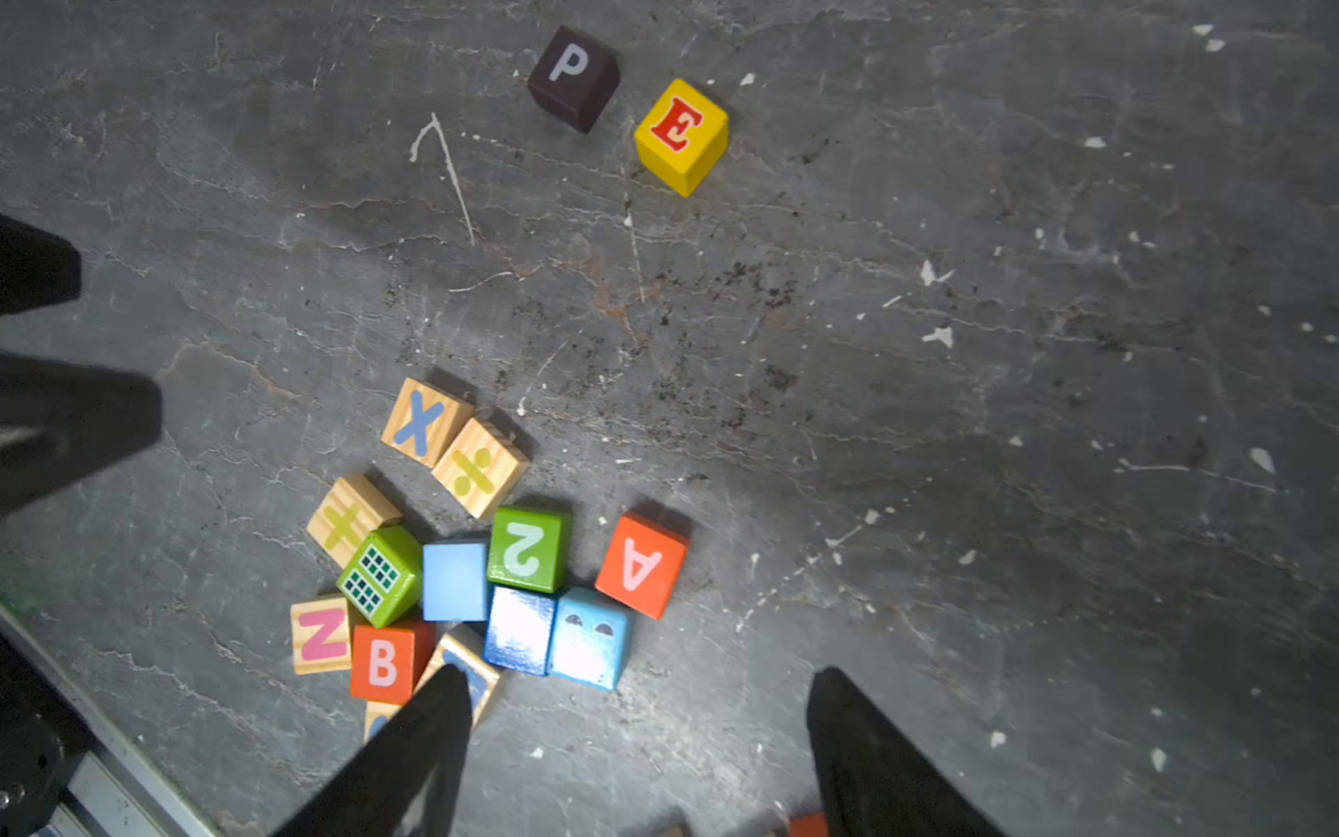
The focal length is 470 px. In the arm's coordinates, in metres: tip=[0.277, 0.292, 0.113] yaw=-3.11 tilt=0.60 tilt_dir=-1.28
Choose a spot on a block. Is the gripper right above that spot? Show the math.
Block: pixel (644, 562)
Spot straight below the gripper: (689, 576)
Offset right in the image ≈ -0.017 m
Offset up in the image ≈ 0.008 m
Image right, in the arm's axes = (cos(yaw), sin(yaw)) = (cos(-3.11), sin(-3.11)) = (-1.000, -0.032)
Image up, in the arm's axes = (-sin(yaw), cos(yaw)) = (0.032, -1.000)
Move = offset right × image right + offset up × image up = -0.017 × (-1.000, -0.032) + 0.008 × (0.032, -1.000) = (0.017, -0.007) m
Target = tip + move = (0.277, 0.292) + (0.017, -0.007) = (0.294, 0.285) m
Length of the move = √(0.017² + (-0.007)²) = 0.018 m
Lined up (within 0.02 m)? 0.018 < 0.02, so yes
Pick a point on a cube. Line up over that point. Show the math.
Cube: pixel (588, 646)
Spot straight below the gripper: (689, 576)
Offset right in the image ≈ -0.038 m
Offset up in the image ≈ -0.023 m
Image right, in the arm's axes = (cos(yaw), sin(yaw)) = (cos(-3.11), sin(-3.11)) = (-1.000, -0.032)
Image up, in the arm's axes = (-sin(yaw), cos(yaw)) = (0.032, -1.000)
Move = offset right × image right + offset up × image up = -0.038 × (-1.000, -0.032) + (-0.023) × (0.032, -1.000) = (0.037, 0.024) m
Target = tip + move = (0.277, 0.292) + (0.037, 0.024) = (0.314, 0.316) m
Length of the move = √(0.037² + 0.024²) = 0.044 m
Already lined up (within 0.02 m)? 0.044 ≥ 0.02, so no
